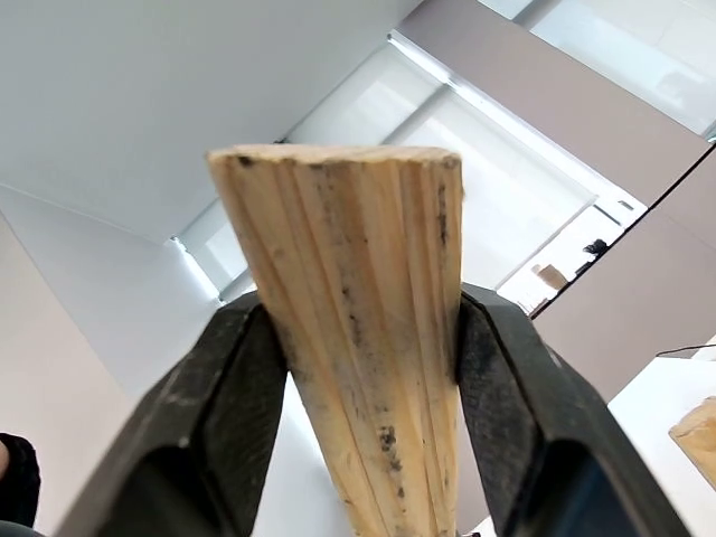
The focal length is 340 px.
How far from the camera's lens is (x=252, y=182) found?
2.45 inches

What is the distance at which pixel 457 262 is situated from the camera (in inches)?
2.86

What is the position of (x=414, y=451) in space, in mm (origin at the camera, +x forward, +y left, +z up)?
(90, -13, -46)

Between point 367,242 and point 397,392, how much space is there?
39 mm

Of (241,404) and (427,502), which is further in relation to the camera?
(427,502)

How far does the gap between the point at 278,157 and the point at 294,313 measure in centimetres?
3.1

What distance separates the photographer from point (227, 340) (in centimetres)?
6.5

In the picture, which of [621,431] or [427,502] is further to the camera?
[427,502]

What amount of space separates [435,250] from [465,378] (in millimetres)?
32

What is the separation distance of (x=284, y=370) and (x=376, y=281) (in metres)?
0.04

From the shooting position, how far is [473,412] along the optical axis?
0.07 meters

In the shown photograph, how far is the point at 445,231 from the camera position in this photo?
0.07 meters

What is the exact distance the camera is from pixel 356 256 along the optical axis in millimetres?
65

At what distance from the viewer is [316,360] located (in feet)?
0.26

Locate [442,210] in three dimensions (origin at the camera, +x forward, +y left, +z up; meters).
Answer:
(0.066, -0.015, 0.013)

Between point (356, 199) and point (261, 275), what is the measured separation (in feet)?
0.08

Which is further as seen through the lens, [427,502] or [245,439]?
[427,502]

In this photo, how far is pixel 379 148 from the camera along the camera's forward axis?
0.07m

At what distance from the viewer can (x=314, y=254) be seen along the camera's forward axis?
0.216 feet

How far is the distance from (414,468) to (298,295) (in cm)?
5.9

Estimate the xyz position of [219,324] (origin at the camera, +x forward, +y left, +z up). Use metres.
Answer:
(0.069, 0.030, -0.010)
